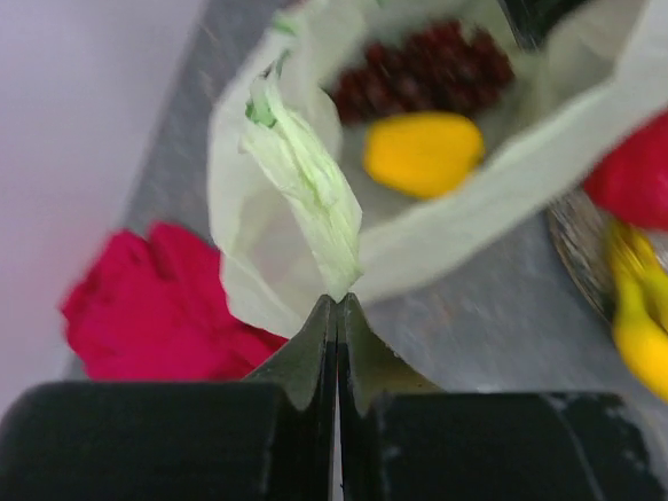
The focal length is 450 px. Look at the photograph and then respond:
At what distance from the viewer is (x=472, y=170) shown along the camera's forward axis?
0.346m

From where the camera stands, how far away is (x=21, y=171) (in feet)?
1.462

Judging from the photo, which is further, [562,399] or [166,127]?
[166,127]

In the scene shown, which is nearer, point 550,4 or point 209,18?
point 550,4

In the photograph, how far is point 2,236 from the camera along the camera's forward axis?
1.498 ft

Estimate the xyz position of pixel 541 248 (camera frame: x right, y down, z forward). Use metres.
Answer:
(0.177, -0.002, 0.378)

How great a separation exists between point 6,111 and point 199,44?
220 mm

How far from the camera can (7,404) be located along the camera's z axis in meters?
0.535

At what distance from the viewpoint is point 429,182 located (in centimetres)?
35.5

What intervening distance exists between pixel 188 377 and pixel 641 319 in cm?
39.7

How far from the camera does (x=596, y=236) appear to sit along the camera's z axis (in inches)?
13.96

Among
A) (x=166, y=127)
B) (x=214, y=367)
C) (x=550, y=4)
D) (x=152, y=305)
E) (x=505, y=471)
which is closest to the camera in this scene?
(x=505, y=471)

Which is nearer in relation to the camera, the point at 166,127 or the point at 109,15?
the point at 109,15

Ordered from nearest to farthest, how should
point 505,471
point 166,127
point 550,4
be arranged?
point 505,471, point 550,4, point 166,127

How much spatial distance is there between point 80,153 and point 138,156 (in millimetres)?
72

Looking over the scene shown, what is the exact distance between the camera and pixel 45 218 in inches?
19.13

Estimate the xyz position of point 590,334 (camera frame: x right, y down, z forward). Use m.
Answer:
(0.209, 0.068, 0.360)

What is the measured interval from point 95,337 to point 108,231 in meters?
0.131

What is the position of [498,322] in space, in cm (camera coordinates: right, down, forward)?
(14.3, 6.3, 38.6)

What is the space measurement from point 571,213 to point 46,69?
0.493 metres

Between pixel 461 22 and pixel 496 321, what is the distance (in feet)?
0.851

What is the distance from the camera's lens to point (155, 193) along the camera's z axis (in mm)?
540

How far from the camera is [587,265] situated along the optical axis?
0.351 meters
